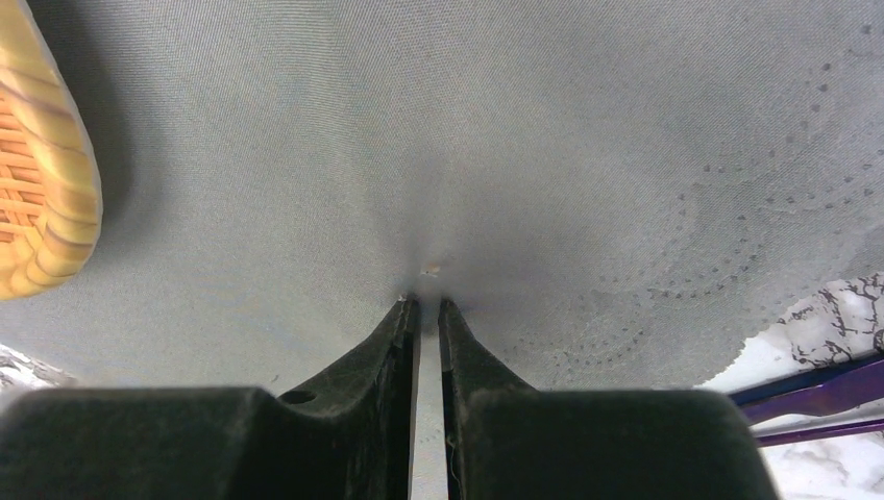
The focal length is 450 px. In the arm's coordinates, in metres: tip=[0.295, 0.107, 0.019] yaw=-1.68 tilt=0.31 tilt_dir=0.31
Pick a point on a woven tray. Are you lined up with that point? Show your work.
Woven tray: at (50, 193)
Where the gripper would land: (430, 302)
Error right in the picture: about -0.095 m
Error up in the picture: about 0.048 m
Picture right, in the arm's axes = (cos(yaw), sin(yaw)) = (cos(-1.68), sin(-1.68)) = (-0.109, -0.994)
Picture up, in the arm's axes = (-sin(yaw), cos(yaw)) = (0.994, -0.109)
Move = error right * picture right + error up * picture up = -0.095 * (-0.109, -0.994) + 0.048 * (0.994, -0.109) = (0.058, 0.089) m
Target = tip + move = (0.295, 0.107) + (0.058, 0.089) = (0.353, 0.196) m
Length of the move = sqrt(0.058^2 + 0.089^2) = 0.106 m
Lined up (within 0.02 m)? 0.106 >= 0.02, so no
